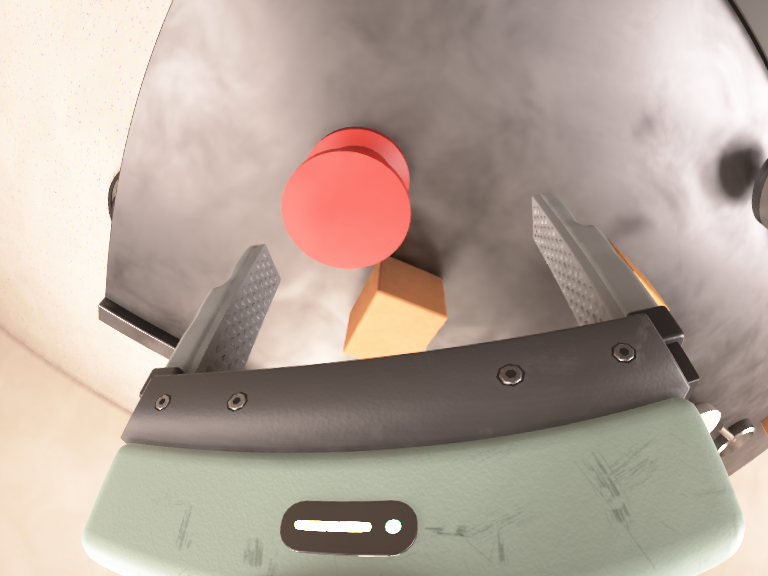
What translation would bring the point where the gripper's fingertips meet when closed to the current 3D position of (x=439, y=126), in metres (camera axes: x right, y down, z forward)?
(0.027, -0.076, 0.057)

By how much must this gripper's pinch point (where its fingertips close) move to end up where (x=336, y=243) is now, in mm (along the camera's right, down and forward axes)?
(-31, -3, 45)

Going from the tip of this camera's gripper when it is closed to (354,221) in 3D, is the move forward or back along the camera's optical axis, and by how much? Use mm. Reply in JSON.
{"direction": "forward", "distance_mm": 36}

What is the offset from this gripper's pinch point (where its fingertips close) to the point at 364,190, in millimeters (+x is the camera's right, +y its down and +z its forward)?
(-15, -27, 26)

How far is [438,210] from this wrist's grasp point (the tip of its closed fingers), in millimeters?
100

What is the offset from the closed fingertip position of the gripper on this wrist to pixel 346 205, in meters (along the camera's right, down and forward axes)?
(-0.024, -0.021, 0.031)

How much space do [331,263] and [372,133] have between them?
0.079 m

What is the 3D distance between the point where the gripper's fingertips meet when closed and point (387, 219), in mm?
38

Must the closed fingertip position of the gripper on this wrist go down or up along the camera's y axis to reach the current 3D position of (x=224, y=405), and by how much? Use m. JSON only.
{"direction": "down", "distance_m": 0.043}

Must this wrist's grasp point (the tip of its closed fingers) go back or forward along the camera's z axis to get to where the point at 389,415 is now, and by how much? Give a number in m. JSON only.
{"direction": "back", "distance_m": 0.094}

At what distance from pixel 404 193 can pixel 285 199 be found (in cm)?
6.0

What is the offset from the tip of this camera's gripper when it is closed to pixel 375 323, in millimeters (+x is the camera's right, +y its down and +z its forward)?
(-11, 43, 92)

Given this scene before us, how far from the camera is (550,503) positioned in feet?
0.127

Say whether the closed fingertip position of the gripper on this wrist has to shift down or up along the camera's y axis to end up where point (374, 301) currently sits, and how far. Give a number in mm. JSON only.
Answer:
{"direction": "down", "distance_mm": 28}

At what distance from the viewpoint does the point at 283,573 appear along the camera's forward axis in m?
0.038

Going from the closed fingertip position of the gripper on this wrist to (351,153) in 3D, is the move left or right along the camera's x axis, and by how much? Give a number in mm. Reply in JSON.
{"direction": "left", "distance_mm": 21}

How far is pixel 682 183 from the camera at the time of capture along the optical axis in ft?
0.690

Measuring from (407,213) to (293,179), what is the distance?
5.9cm

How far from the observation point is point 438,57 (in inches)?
7.21

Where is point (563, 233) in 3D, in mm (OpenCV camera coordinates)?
(57, -17, 110)
